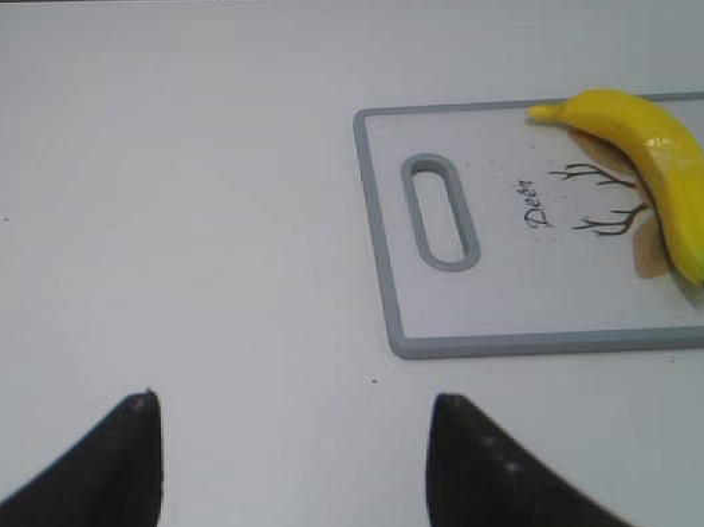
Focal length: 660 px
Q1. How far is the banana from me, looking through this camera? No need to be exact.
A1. The banana lies at roughly 43 cm from the camera.

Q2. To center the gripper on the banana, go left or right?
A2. To bring the tool in line with the banana, nudge it right.

